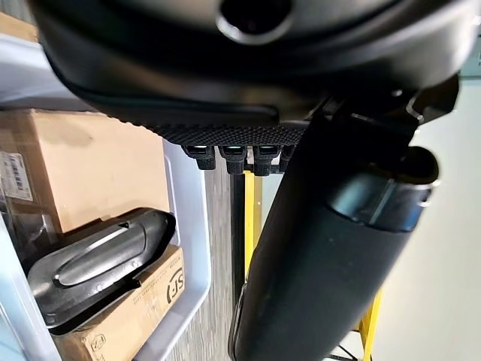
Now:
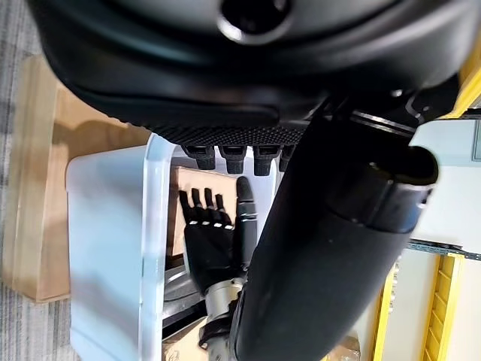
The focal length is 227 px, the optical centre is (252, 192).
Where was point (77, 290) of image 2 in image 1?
out of view
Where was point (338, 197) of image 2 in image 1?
on the gripper
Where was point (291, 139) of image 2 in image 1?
on the gripper
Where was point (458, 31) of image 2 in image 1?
on the gripper
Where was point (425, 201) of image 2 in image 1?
on the gripper
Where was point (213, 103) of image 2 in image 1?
on the gripper
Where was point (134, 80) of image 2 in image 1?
on the gripper
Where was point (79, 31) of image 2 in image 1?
on the gripper
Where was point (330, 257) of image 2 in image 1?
on the gripper
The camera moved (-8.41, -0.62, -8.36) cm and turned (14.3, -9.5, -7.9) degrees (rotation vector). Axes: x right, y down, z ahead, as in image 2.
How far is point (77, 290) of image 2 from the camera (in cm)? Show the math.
In image 1: out of view, so can't triangulate
Depth: about 42.0 cm
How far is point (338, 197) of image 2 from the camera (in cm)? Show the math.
In image 1: it moves with the camera, so can't triangulate
Depth: about 5.4 cm
